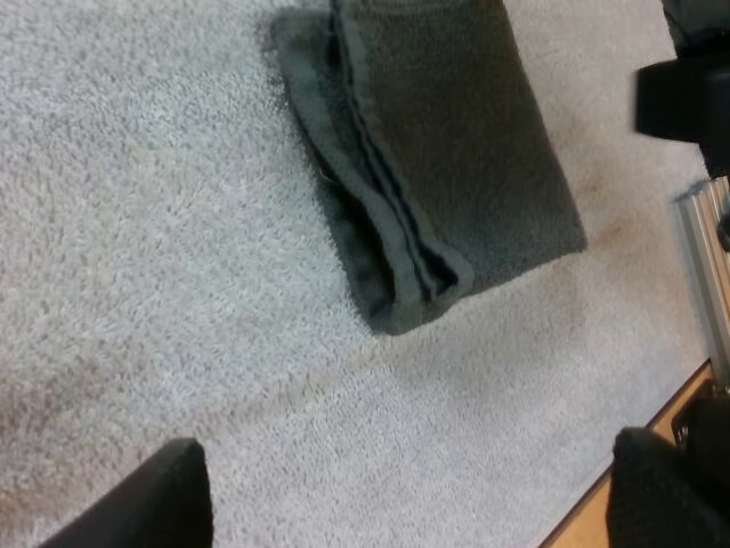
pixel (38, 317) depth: 20.6 cm.
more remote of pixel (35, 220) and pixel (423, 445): Pixel (423, 445).
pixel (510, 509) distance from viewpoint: 34.4 cm.
